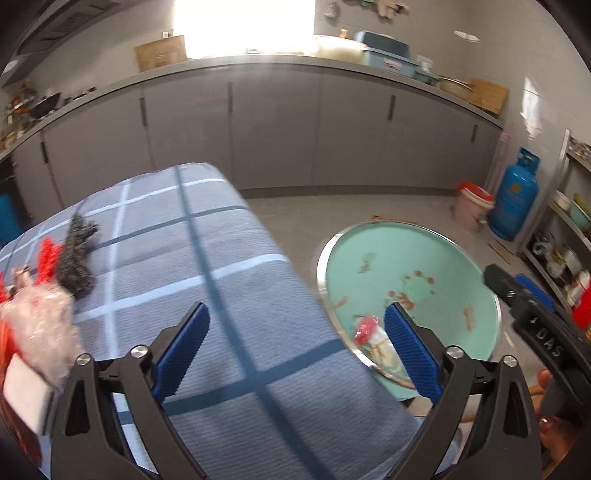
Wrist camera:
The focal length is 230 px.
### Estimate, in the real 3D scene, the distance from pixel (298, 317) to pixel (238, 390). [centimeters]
About 7.1 centimeters, straight-line.

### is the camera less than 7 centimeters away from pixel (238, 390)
no

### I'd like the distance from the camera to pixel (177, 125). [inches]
The depth is 34.0 inches.

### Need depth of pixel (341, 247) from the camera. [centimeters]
Maybe 25.5 centimeters.

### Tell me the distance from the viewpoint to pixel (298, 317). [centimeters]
Somewhere near 16.7 centimeters.

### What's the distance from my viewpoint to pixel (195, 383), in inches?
Depth: 4.7 inches.

